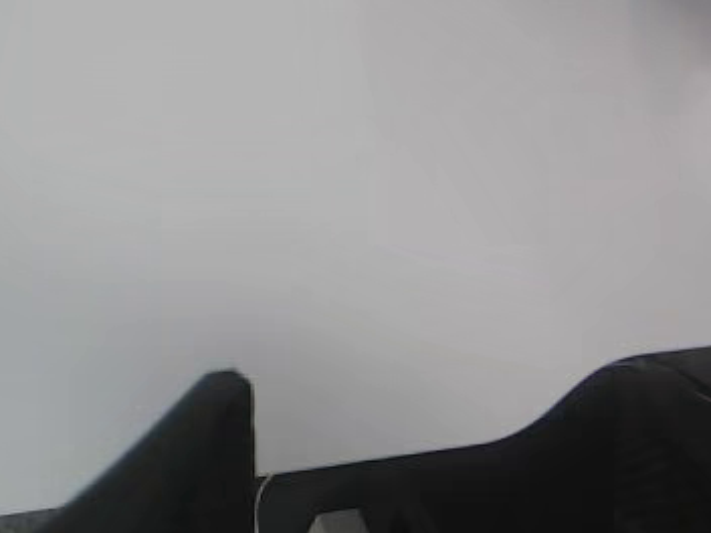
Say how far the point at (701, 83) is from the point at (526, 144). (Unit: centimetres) approx 8 centimetres
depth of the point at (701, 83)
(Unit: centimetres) Depth: 38 centimetres.
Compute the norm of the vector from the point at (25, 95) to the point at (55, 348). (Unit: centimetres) roughly 8 centimetres
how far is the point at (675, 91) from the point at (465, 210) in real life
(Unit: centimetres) Straight line: 10 centimetres.
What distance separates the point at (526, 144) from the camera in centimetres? Close to 37 centimetres.
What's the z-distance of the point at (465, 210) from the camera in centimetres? The point at (465, 210) sits about 36 centimetres away.
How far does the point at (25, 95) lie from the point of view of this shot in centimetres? Approximately 34 centimetres.
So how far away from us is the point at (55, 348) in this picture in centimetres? That's 34 centimetres.
